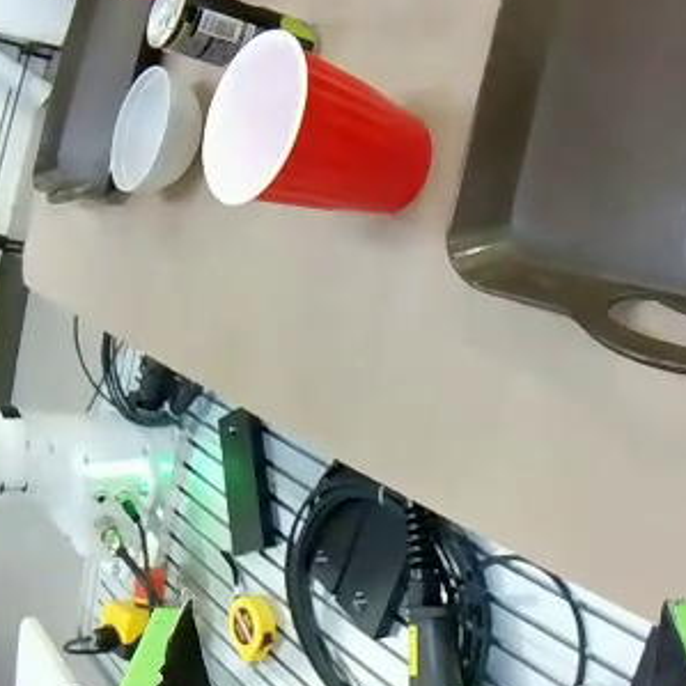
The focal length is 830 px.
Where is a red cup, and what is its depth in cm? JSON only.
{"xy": [301, 136], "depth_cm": 40.3}
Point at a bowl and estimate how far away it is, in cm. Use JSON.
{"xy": [159, 125], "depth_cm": 69.2}
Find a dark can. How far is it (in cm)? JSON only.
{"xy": [205, 24], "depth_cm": 51.1}
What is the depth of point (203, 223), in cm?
67.7
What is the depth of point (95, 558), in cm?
109.2
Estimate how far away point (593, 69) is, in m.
0.395
